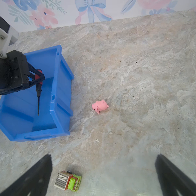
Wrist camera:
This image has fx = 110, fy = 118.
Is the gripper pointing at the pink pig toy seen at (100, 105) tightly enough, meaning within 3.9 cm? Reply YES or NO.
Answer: NO.
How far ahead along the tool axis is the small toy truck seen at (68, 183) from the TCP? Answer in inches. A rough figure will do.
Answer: Approximately 3 in.
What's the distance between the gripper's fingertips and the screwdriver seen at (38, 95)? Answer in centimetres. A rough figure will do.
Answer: Approximately 28 cm.
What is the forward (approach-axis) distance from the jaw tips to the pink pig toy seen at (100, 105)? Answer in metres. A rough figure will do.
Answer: Approximately 0.21 m.
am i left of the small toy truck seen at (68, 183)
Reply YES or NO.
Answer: NO.
